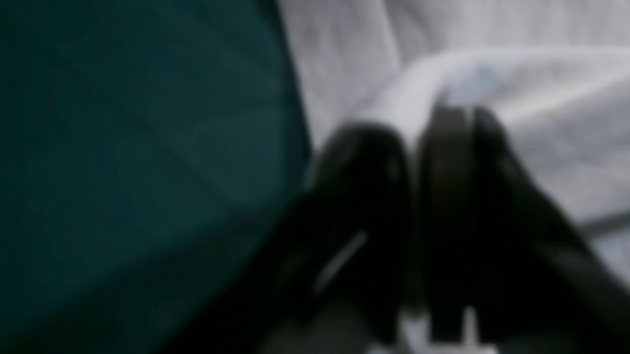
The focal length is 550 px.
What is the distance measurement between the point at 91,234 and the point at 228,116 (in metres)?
0.045

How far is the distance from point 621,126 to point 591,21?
33mm

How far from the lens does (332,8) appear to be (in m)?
0.153

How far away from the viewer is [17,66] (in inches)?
6.15

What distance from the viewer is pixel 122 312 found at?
154 mm

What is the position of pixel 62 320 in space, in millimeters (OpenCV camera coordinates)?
(-62, 36, 155)

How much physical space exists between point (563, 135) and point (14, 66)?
5.61 inches

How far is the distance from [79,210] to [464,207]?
0.104m

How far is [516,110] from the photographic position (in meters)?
0.143

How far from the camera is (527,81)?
14.3 cm

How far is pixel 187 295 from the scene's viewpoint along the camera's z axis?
0.153 metres

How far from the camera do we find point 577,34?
15.1 centimetres

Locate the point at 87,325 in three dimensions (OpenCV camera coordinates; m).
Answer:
(-0.056, 0.038, 0.154)

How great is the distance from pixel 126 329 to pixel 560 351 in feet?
0.392

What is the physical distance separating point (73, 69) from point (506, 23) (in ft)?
0.376

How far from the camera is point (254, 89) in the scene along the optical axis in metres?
0.154

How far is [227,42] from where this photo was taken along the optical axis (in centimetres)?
15.5

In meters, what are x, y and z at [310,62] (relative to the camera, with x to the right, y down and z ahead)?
(0.000, -0.031, 0.153)
